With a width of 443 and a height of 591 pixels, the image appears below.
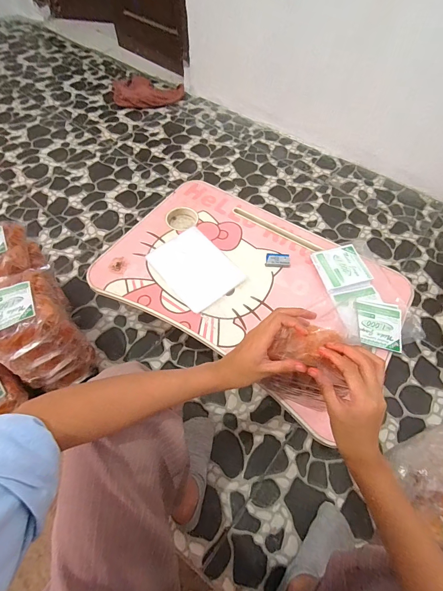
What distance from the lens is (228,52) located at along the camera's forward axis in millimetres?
1235

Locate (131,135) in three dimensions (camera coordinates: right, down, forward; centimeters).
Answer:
(-37.1, -66.2, 124.2)

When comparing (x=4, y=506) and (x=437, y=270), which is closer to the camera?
(x=4, y=506)

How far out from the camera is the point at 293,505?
62.1 centimetres

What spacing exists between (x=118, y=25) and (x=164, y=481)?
78.76 inches

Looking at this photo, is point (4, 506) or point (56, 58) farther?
point (56, 58)

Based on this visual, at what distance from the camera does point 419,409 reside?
73.0 cm

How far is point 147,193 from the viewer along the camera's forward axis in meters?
1.079

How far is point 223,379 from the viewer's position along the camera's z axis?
1.256 ft

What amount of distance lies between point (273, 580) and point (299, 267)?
0.596 metres

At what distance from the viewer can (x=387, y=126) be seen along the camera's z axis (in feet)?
3.555

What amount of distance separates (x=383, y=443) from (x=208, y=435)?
398 mm

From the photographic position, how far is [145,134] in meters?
1.249

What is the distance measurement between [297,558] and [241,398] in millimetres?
310

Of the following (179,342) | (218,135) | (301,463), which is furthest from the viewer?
(218,135)

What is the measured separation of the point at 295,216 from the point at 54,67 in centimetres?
136.4

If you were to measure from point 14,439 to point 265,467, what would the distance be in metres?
0.558

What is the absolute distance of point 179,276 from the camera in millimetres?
620

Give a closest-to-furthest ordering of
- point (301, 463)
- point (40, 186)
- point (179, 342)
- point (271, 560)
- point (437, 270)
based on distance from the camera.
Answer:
point (271, 560)
point (301, 463)
point (179, 342)
point (437, 270)
point (40, 186)

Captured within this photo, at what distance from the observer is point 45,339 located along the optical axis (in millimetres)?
535

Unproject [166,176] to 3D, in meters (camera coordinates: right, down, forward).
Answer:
(-0.207, -0.445, 1.126)

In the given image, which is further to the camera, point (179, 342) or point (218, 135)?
point (218, 135)

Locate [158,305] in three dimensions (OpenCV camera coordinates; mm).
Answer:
(-124, 19, 593)
